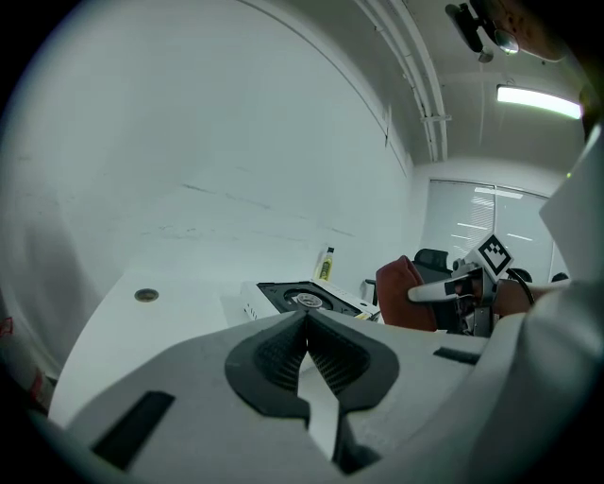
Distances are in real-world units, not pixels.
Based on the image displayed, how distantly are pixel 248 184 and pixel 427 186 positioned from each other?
2809 mm

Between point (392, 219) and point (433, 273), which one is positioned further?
point (392, 219)

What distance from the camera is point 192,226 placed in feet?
1.289

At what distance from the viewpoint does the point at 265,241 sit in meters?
0.580

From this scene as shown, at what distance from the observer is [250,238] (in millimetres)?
535

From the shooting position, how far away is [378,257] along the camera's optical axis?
4.747ft

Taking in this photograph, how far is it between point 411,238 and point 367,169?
177.4cm

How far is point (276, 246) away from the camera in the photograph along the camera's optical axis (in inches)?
24.27

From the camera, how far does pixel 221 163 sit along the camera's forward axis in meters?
0.407

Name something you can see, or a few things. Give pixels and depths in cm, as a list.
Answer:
- stove (300, 299): 35.6 cm

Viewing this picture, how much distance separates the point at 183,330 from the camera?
0.221m

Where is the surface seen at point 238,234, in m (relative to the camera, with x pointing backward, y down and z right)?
(-0.501, -0.024, -0.242)

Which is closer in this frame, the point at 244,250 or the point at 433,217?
the point at 244,250

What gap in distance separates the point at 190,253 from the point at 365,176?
3.840 ft

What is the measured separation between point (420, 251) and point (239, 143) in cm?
168.3

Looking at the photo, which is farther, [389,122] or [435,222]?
[435,222]

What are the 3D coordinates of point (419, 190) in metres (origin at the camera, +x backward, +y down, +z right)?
(-1.987, -0.877, 1.999)

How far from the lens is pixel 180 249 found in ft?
1.245
